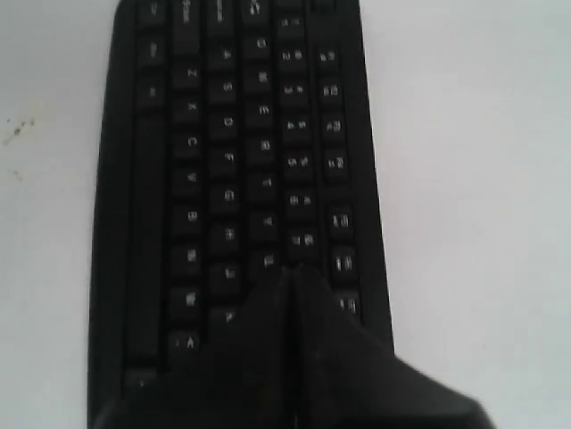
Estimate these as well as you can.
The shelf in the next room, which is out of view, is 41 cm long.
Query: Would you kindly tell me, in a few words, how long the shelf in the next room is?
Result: 41 cm long
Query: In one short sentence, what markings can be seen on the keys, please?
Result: The keys are marked with light-coloured letters, numbers and symbols.
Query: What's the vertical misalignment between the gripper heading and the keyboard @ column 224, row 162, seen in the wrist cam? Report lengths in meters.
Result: 0.011 metres up
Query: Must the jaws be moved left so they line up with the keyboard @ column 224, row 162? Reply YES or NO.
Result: YES
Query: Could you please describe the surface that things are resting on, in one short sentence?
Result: It is a pale, whitish surface with a few small brownish marks on the left.
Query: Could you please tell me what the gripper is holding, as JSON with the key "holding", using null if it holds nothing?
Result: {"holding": null}
